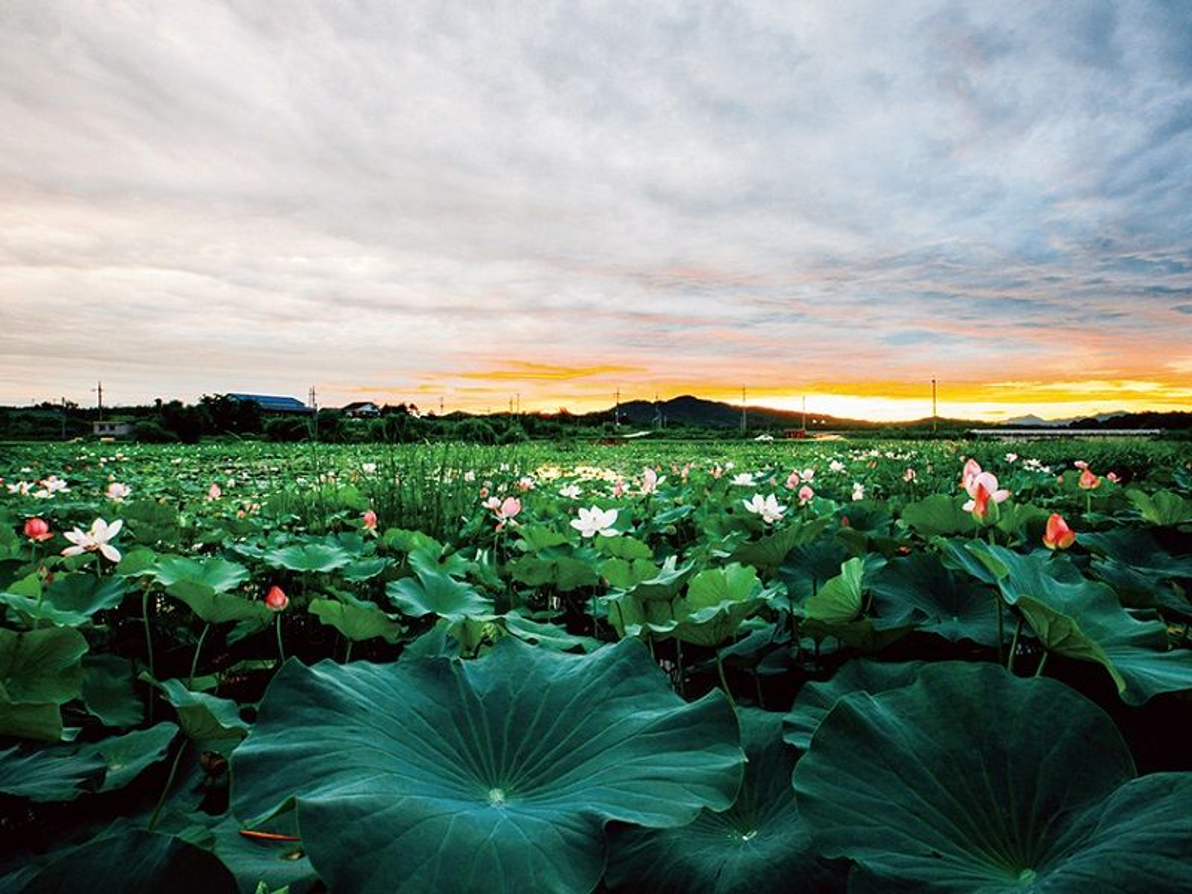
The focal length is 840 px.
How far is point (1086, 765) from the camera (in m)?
1.329
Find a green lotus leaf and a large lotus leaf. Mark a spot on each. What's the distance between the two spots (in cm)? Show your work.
Green lotus leaf: at (841, 689), depth ≈ 176.3 cm
Large lotus leaf: at (933, 601), depth ≈ 225.4 cm
Offset across the image ≈ 40.0 cm
Depth offset = 225.4 - 176.3 = 49.1 cm
Total distance = √(offset across the image² + depth offset²) = √(40.0² + 49.1²) = 63.3 cm
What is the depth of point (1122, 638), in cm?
179.9
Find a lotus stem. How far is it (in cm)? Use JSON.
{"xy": [167, 785], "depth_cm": 194.2}
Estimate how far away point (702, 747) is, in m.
1.422
